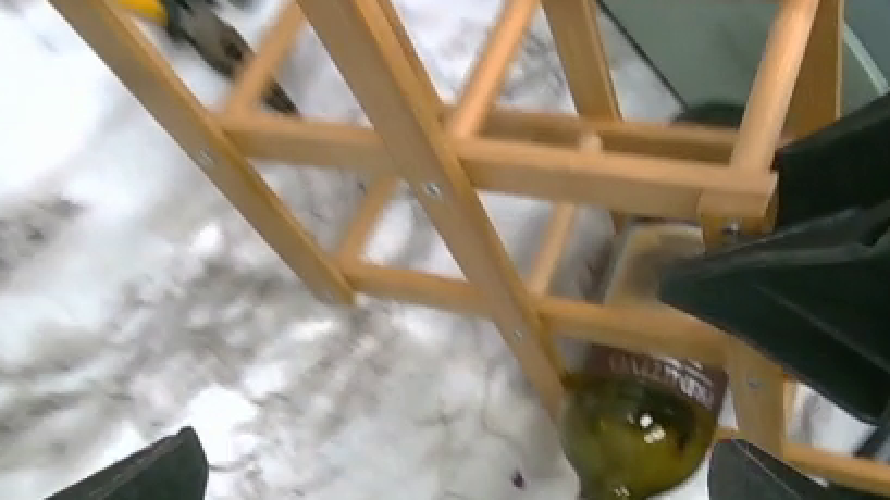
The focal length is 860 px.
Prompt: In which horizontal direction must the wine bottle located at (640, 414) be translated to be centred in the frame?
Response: left

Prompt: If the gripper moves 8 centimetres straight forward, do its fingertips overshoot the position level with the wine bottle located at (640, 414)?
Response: No.

